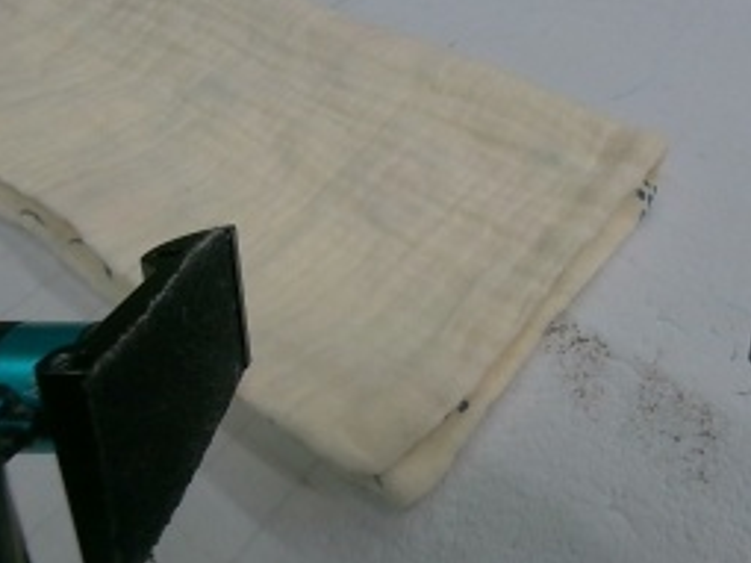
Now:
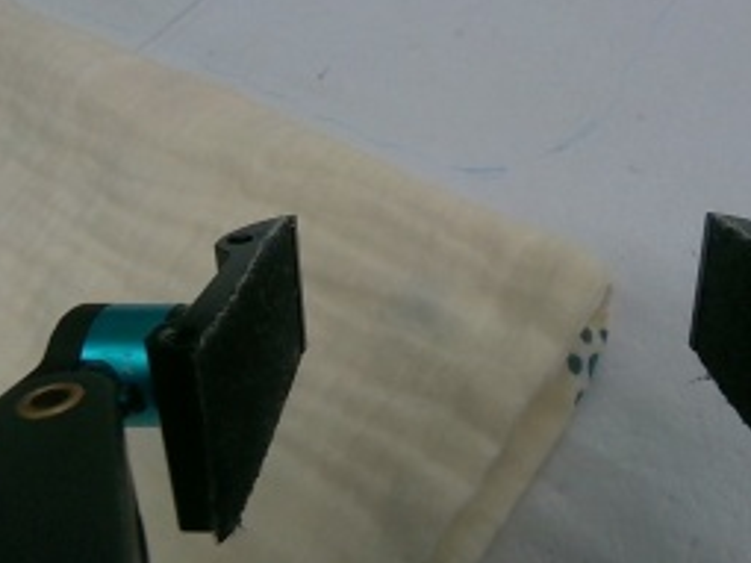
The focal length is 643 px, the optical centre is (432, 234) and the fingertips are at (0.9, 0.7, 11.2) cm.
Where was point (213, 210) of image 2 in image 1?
[411, 96]
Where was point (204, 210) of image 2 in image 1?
[405, 96]
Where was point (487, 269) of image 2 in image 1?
[591, 141]
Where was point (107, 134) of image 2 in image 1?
[332, 49]
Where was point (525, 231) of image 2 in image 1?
[609, 121]
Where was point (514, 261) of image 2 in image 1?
[607, 138]
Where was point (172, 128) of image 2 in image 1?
[380, 50]
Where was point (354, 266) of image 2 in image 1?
[510, 131]
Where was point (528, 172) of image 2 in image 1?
[598, 107]
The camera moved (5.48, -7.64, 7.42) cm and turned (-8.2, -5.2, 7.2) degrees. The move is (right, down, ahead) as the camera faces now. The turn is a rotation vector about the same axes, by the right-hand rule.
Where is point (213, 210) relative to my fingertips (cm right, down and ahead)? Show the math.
Match in image 1: (411, 96)
Lens distortion: small
Without the rotation = (411, 96) rotated by (8.2, 5.2, -7.2) degrees = (446, -4)
Parallax in x = 446 - 213 = 233 px
Pixels from centre = 446 - 432 = 14 px
Depth = (focal length * move right - pixels from centre * move ahead) / parallax = (643 * 5.48 - 14 * 7.42) / 233 = (3523.64 - 103.88) / 233 = 3419.76 / 233 = 14.7 cm
Right of the camera = (x - centre x) * depth / focal length = (213 - 432) * 14.7 / 643 = -5.0 cm
Down from the camera = (y - centre y) * depth / focal length = (210 - 234) * 14.7 / 643 = -0.5 cm
From the fingertips = (right, down, depth) - fingertips = (-5.0, -0.5, 14.7) - (0.9, 0.7, 11.2) = (-5.9, -1.2, 3.5) cm
If I closed now, would that point be between the fingertips? no
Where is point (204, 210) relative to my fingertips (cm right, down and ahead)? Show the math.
Match in image 1: (405, 96)
Lens distortion: small
Without the rotation = (405, 96) rotated by (8.2, 5.2, -7.2) degrees = (440, -3)
Parallax in x = 440 - 204 = 236 px
Pixels from centre = 440 - 432 = 8 px
Depth = (focal length * move right - pixels from centre * move ahead) / parallax = (643 * 5.48 - 8 * 7.42) / 236 = (3523.64 - 59.36) / 236 = 3464.28 / 236 = 14.7 cm
Right of the camera = (x - centre x) * depth / focal length = (204 - 432) * 14.7 / 643 = -5.2 cm
Down from the camera = (y - centre y) * depth / focal length = (210 - 234) * 14.7 / 643 = -0.5 cm
From the fingertips = (right, down, depth) - fingertips = (-5.2, -0.5, 14.7) - (0.9, 0.7, 11.2) = (-6.1, -1.2, 3.5) cm
If I closed now, would that point be between the fingertips? no
